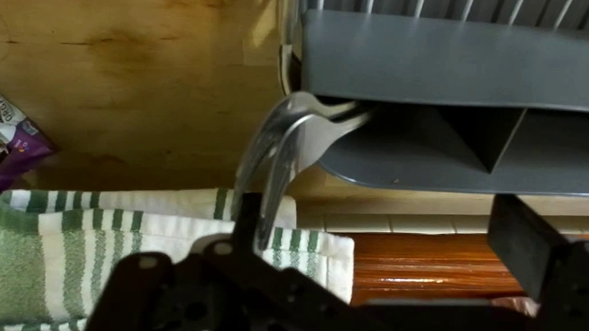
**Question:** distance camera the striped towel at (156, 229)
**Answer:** roughly 10.4 inches

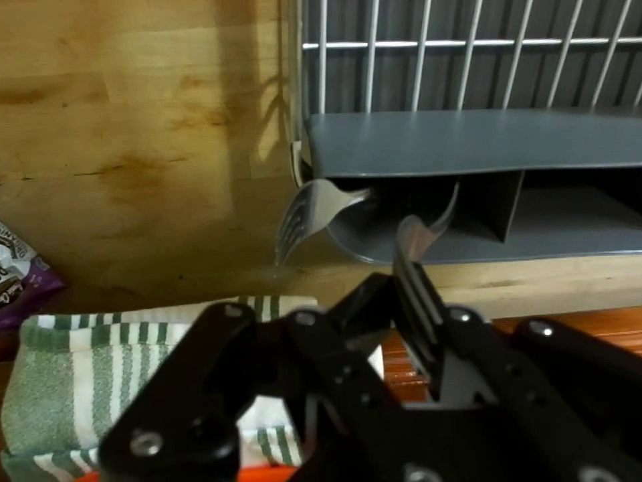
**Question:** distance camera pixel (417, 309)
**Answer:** roughly 5.5 inches

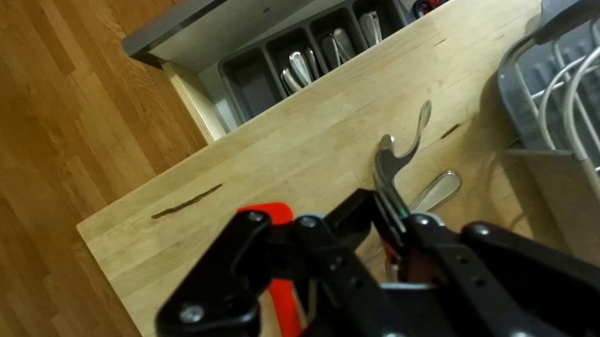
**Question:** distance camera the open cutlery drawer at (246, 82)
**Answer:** roughly 21.1 inches

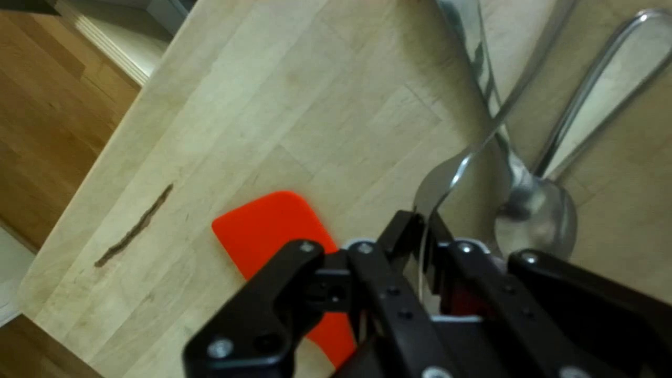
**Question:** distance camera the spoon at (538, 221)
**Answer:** roughly 6.7 inches

